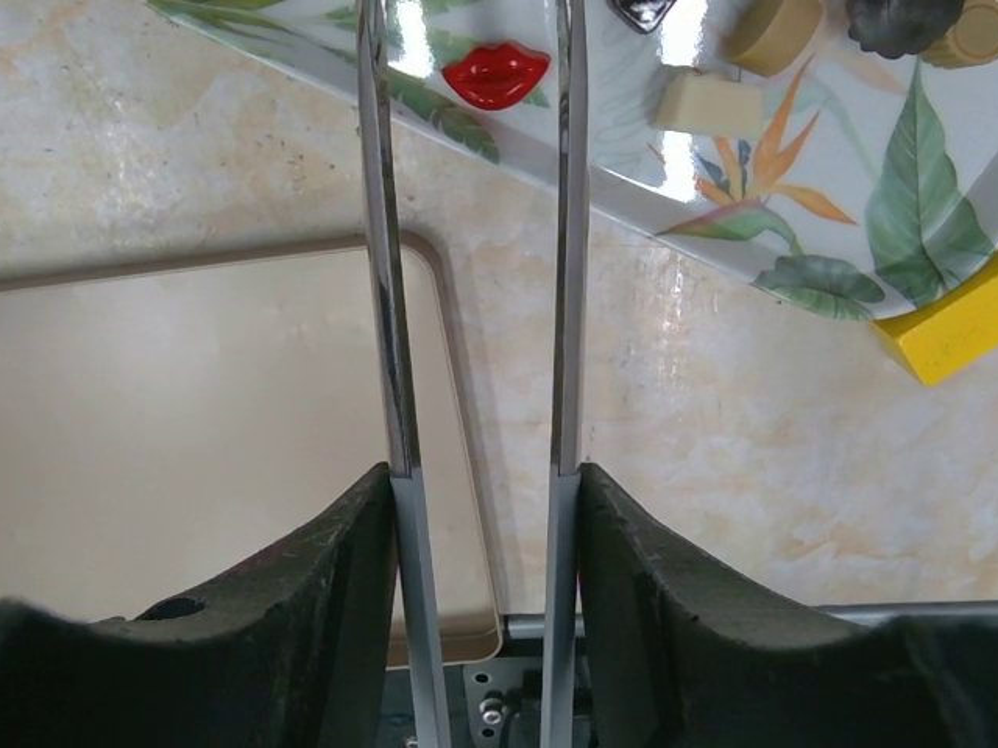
the leaf-print tray @ column 853, row 209 forward distance from tips along the gripper's pointing direction (centimetres)	11
lateral correction for the leaf-print tray @ column 853, row 209	right
